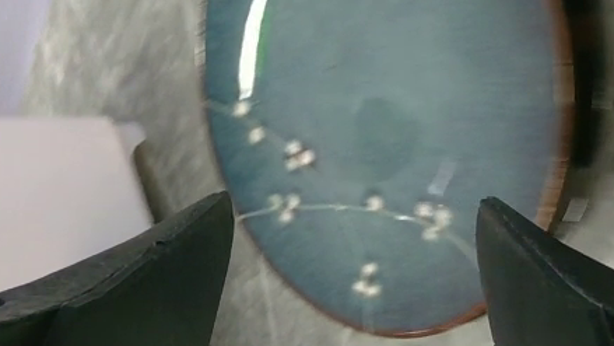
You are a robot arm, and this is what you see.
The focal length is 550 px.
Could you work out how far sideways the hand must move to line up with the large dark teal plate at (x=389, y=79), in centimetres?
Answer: 1.3 centimetres to the right
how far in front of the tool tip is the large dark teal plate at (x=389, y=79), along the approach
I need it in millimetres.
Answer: 85 millimetres
